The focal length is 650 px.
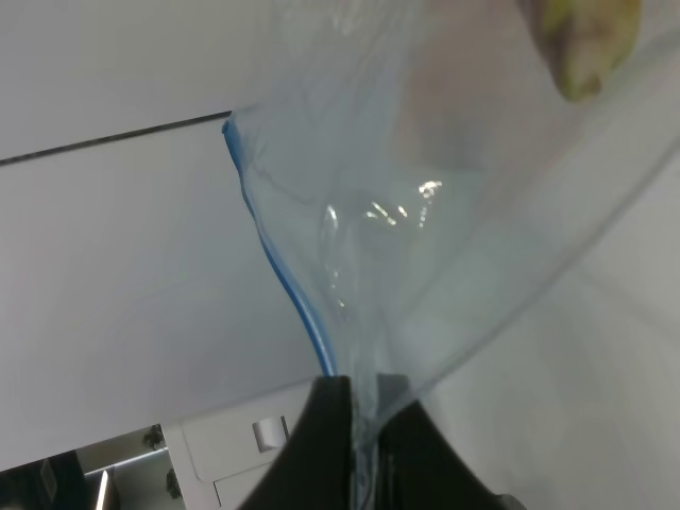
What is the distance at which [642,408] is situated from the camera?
27.1 cm

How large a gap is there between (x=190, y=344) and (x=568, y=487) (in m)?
0.524

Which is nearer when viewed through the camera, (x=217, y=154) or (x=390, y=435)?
(x=390, y=435)

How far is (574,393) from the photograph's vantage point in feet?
1.033

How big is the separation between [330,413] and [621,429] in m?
0.234

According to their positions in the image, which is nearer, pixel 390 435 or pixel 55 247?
pixel 390 435

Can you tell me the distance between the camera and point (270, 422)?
122.6cm

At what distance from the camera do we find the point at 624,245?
0.251 metres

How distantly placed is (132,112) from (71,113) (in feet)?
0.186

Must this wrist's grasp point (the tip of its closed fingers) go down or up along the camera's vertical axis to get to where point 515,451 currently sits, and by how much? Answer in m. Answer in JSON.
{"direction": "down", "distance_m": 0.086}

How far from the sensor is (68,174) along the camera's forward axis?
67.4 centimetres

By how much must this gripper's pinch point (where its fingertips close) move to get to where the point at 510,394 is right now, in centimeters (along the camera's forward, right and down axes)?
(25.5, 9.5, 5.0)

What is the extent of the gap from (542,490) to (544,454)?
0.028 meters

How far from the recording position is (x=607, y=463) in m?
0.306

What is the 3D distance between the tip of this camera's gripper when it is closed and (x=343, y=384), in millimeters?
13

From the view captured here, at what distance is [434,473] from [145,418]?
77.4 cm

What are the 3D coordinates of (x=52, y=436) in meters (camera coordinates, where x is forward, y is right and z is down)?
(0.763, -0.338, 0.210)

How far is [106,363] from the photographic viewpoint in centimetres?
74.7

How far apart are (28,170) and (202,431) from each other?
2.230 feet

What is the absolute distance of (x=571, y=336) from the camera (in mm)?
301

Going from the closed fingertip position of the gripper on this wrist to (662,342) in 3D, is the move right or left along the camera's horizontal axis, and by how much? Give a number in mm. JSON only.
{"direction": "right", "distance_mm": 118}

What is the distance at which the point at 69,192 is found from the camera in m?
0.679

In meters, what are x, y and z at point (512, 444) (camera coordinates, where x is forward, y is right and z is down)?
(0.390, 0.102, 0.113)

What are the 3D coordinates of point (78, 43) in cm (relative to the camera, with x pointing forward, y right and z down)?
(60.3, -24.3, -19.7)
